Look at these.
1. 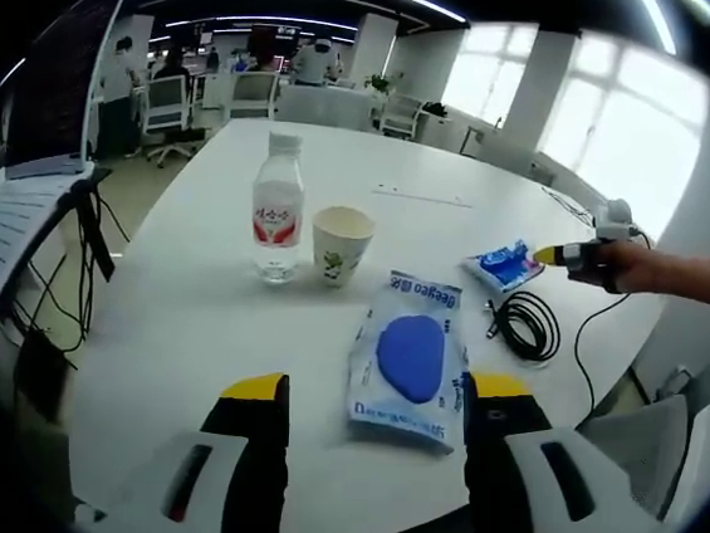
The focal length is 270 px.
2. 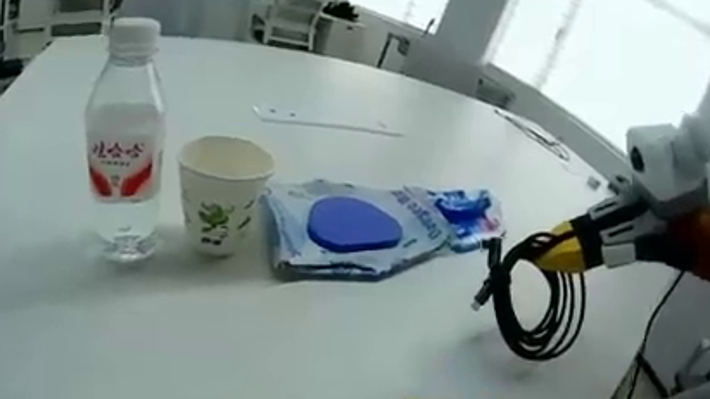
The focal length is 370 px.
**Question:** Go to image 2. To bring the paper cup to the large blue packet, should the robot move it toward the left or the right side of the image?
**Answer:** right

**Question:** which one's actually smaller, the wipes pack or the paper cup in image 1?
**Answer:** paper cup

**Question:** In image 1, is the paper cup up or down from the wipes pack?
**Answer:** up

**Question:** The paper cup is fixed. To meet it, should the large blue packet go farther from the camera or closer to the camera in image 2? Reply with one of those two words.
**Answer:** closer

